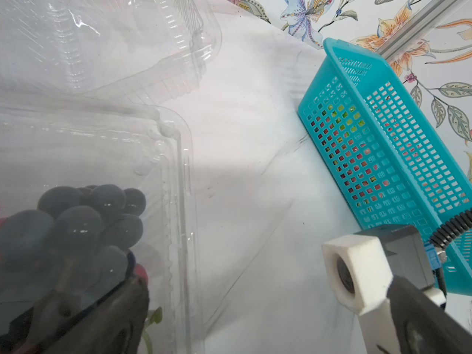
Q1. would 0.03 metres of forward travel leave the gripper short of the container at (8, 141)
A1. yes

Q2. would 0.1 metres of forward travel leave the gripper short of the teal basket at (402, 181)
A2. yes

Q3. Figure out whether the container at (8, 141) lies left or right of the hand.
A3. Easy: left.

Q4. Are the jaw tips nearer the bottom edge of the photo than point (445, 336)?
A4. No.

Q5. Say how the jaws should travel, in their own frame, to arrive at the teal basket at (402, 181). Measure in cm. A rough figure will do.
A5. You'd move 15 centimetres to the right, 7 centimetres down and 18 centimetres forward.

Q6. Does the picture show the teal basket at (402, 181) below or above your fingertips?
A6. In the picture, the teal basket at (402, 181) is above the fingertips.

